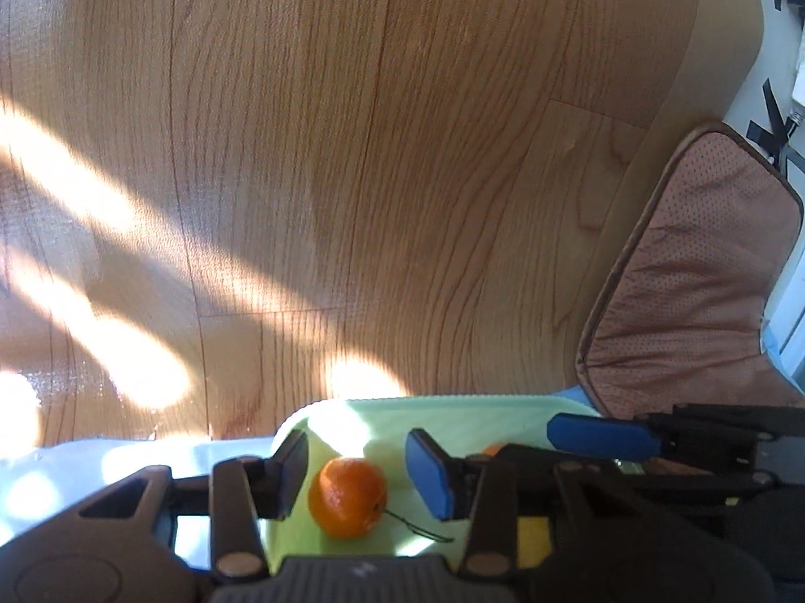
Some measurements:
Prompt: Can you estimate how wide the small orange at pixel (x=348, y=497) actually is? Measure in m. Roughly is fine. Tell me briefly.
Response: The small orange at pixel (x=348, y=497): about 0.04 m.

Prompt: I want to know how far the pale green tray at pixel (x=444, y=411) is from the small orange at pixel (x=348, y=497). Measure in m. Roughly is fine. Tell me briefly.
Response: 0.06 m

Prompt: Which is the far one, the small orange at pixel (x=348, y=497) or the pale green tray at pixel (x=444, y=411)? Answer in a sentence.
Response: The pale green tray is farther.

